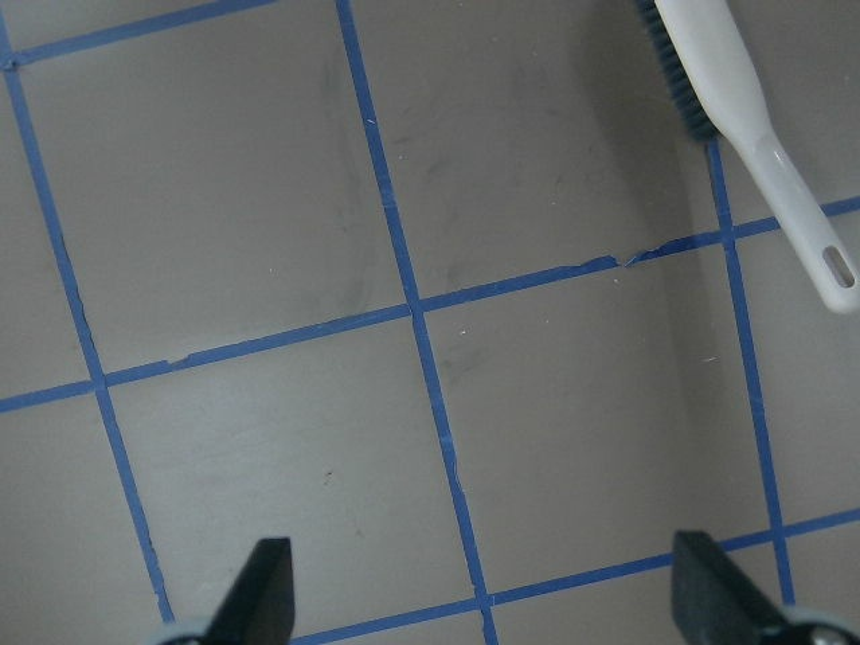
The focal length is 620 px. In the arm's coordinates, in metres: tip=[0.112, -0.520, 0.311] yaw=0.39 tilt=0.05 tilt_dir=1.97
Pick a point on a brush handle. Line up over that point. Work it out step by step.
Brush handle: pixel (820, 249)
Where the gripper would land: (450, 379)
Offset right in the image ≈ 0.229 m
Offset up in the image ≈ 0.090 m
Image right, in the arm's axes = (cos(yaw), sin(yaw)) = (cos(0.39), sin(0.39)) = (0.925, 0.380)
Image up, in the arm's axes = (-sin(yaw), cos(yaw)) = (-0.380, 0.925)
Move = offset right × image right + offset up × image up = 0.229 × (0.925, 0.380) + 0.090 × (-0.380, 0.925) = (0.178, 0.170) m
Goal = tip + move = (0.112, -0.520) + (0.178, 0.170) = (0.290, -0.350) m
Distance to move = √(0.178² + 0.170²) = 0.246 m
Lined up to begin with (within 0.02 m)? 0.246 ≥ 0.02, so no
